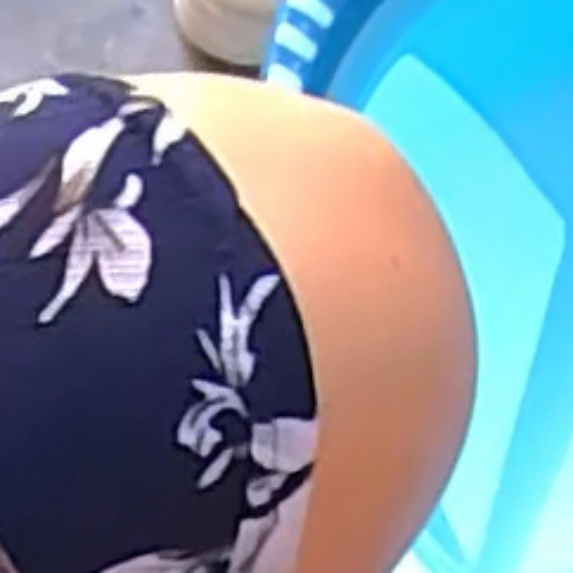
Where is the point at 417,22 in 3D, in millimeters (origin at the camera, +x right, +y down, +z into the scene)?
(57, -114, 630)

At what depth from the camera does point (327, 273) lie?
9.15 inches

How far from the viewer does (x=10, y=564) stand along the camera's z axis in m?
0.221

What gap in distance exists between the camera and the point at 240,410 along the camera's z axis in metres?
0.222

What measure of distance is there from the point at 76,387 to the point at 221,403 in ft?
0.072

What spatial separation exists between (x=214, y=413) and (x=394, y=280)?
4.1 cm

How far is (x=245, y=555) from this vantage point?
0.739 feet

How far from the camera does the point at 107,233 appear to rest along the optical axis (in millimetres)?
227

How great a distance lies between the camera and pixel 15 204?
23.1cm

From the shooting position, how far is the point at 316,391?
226 millimetres

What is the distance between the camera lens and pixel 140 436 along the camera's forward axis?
0.727 ft

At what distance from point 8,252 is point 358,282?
0.182 ft

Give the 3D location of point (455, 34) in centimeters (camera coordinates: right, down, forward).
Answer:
(7.6, -11.3, 65.5)

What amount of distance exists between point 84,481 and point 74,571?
0.52 inches

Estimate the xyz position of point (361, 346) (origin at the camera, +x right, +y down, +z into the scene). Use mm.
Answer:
(12, 9, 233)

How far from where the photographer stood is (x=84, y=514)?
0.725 ft

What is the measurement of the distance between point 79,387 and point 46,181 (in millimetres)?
34
